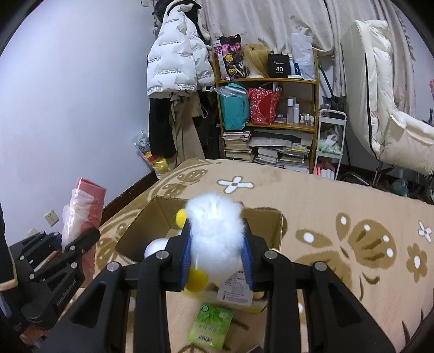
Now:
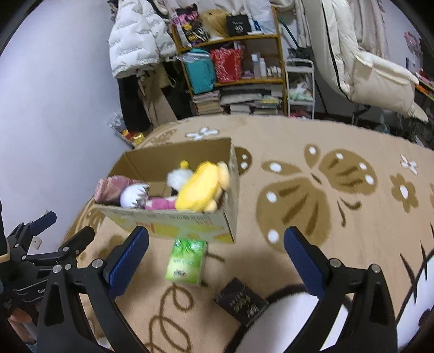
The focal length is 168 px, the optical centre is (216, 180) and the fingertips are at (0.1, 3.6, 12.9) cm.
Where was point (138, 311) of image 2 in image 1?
out of view
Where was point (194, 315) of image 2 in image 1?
out of view
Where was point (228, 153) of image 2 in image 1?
[279, 234]
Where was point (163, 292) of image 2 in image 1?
[180, 348]
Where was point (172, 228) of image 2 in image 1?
[202, 296]
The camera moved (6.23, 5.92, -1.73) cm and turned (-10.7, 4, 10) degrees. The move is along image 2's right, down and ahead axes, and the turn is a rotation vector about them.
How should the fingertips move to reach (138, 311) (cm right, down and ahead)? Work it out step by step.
Match in image 1: out of view, so can't triangulate
Estimated depth: about 19.6 cm
Right of the camera: about -13.3 cm
Down from the camera: about 22.4 cm
Offset = (right, down, depth) - fingertips = (-13.3, 22.4, 19.6) - (0.1, 3.6, 12.9) = (-13.4, 18.8, 6.7) cm
Between the fingers? no
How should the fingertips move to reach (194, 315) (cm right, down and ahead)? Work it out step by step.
Match in image 1: out of view, so can't triangulate
Estimated depth: about 19.0 cm
Right of the camera: about -3.3 cm
Down from the camera: about 20.3 cm
Offset = (right, down, depth) - fingertips = (-3.3, 20.3, 19.0) - (0.1, 3.6, 12.9) = (-3.4, 16.7, 6.1) cm
Between the fingers? no
